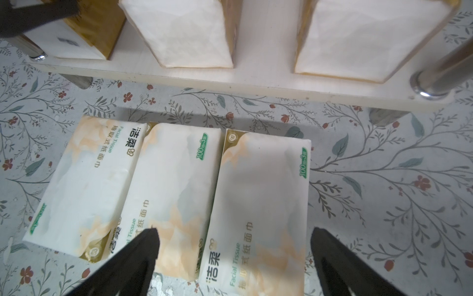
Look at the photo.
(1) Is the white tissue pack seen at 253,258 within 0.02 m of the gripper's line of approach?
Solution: no
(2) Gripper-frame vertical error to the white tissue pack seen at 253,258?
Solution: 5.0 cm down
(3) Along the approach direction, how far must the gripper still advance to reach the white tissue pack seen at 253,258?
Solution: about 2.0 cm
